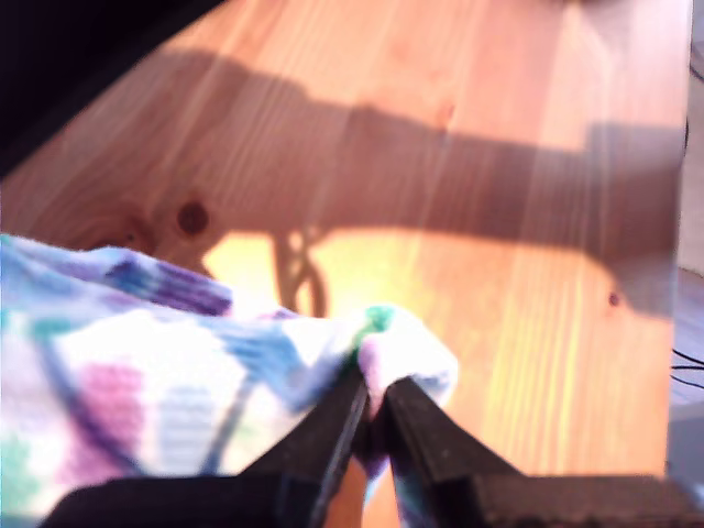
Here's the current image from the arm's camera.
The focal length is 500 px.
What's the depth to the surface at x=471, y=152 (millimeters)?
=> 240 millimetres.
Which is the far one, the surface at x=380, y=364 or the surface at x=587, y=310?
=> The surface at x=587, y=310.
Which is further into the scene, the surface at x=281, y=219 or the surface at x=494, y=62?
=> The surface at x=494, y=62.
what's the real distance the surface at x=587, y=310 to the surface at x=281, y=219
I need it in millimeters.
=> 145 millimetres.
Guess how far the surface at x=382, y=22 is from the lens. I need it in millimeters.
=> 251 millimetres.
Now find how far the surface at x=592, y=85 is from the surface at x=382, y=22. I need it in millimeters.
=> 123 millimetres.
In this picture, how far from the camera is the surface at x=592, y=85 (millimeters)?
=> 279 millimetres.
